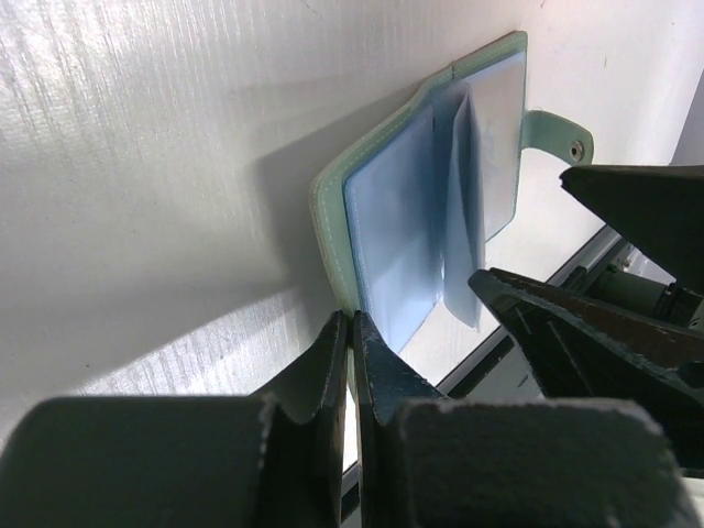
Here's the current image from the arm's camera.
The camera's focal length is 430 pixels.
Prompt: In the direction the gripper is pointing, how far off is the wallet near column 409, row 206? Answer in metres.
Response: ~0.043 m.

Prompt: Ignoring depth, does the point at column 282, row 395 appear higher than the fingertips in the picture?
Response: No.

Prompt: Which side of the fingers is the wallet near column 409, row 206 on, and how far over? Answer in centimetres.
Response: 2.1 cm right.

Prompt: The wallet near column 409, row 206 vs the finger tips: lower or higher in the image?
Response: Higher.

